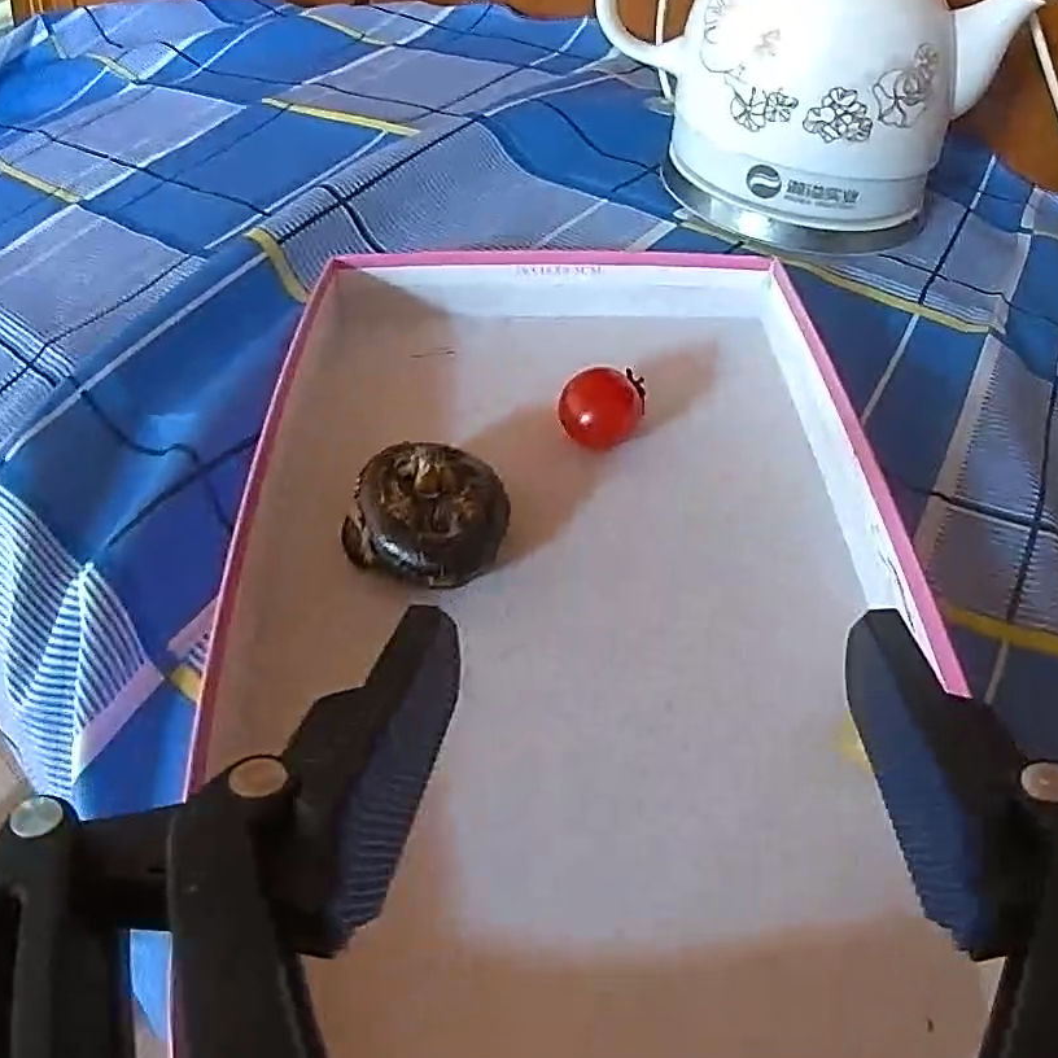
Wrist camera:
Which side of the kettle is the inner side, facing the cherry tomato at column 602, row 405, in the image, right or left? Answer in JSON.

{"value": "left"}

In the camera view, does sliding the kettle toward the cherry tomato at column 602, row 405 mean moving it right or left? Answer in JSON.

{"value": "left"}

